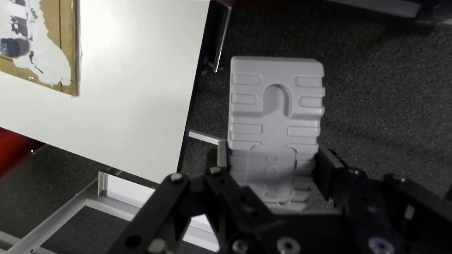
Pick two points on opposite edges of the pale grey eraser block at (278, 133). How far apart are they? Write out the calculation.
Real span ≈ 5.5 cm
Edges: (227, 131), (318, 136)
Apparent span = √((318 − 227)² + (136 − 131)²) = 91 px
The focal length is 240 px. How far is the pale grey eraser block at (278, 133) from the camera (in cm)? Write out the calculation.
Depth = focal length × real span / apparent span = 240 × 5.5 / 91 = 14.5 cm
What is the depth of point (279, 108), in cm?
14.5
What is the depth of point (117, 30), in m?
0.35
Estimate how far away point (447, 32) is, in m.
0.86
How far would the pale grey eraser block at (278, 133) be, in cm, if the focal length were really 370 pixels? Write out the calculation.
Depth = focal length × real span / apparent span = 370 × 5.5 / 91 = 22.4 cm
